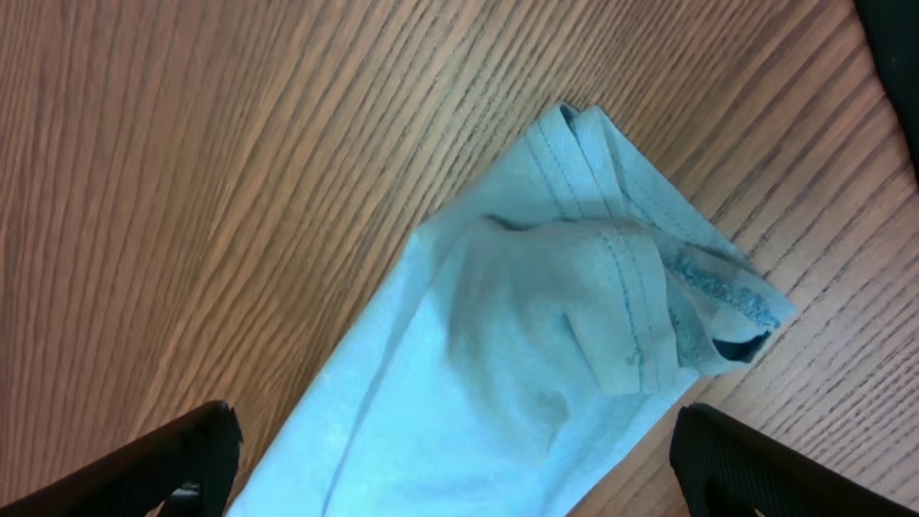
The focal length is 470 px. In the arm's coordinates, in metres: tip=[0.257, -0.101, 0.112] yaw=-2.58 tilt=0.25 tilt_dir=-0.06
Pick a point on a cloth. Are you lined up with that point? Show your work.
Cloth: pixel (566, 296)
Spot straight below the gripper: (500, 295)
Error right in the image ≈ 0.023 m
Error up in the image ≈ 0.002 m
Image right, in the arm's axes = (cos(yaw), sin(yaw)) = (cos(-2.58), sin(-2.58)) = (-0.846, -0.533)
Image up, in the arm's axes = (-sin(yaw), cos(yaw)) = (0.533, -0.846)
Move = error right * image right + error up * image up = 0.023 * (-0.846, -0.533) + 0.002 * (0.533, -0.846) = (-0.018, -0.014) m
Target = tip + move = (0.257, -0.101) + (-0.018, -0.014) = (0.239, -0.115) m
Distance to move = sqrt((-0.018)^2 + (-0.014)^2) = 0.023 m
Lined up (within 0.02 m)? 0.023 >= 0.02, so no
